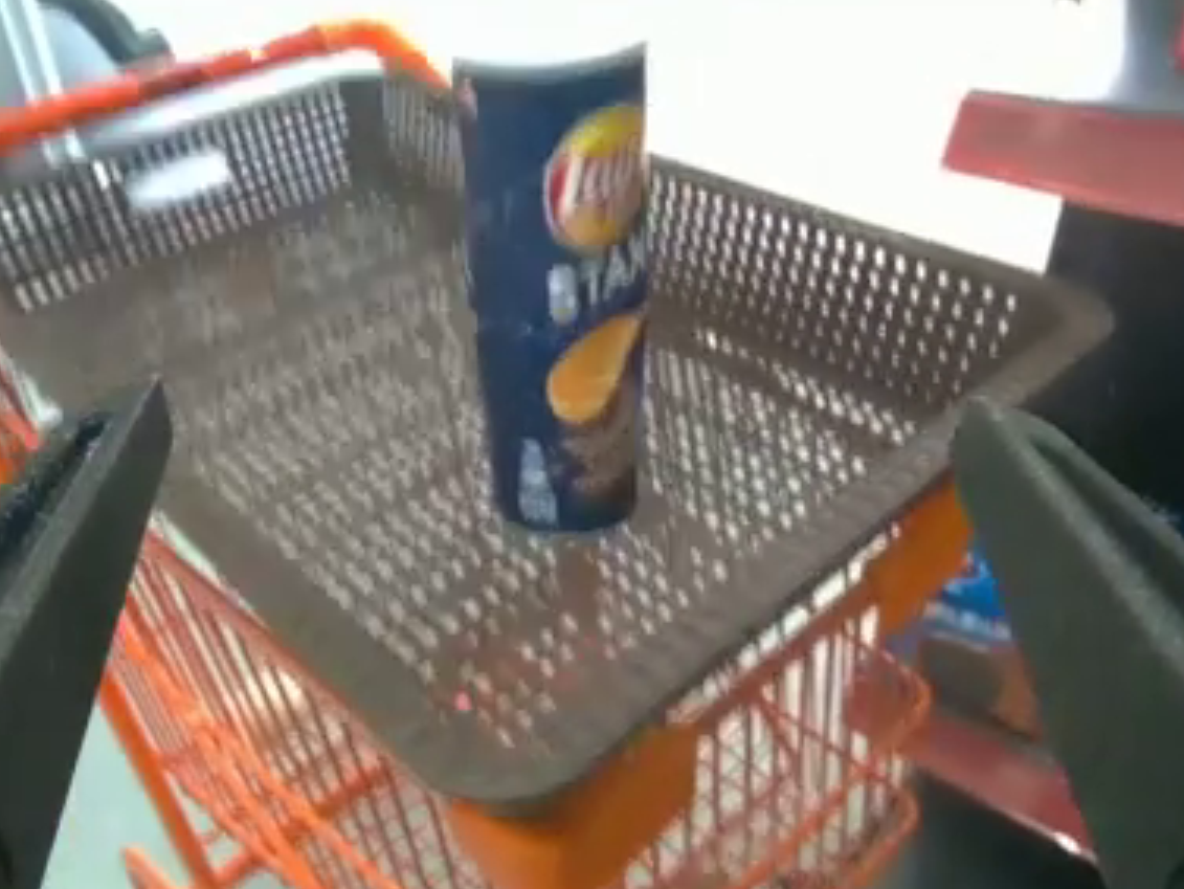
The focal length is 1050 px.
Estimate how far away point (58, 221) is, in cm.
65.5
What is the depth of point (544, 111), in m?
0.325
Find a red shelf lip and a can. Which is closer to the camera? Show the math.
Red shelf lip: at (1151, 168), depth ~ 46.4 cm
Can: at (557, 271), depth ~ 36.5 cm
Comparison: 36.5 < 46.4
Closer: can
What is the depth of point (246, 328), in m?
0.609
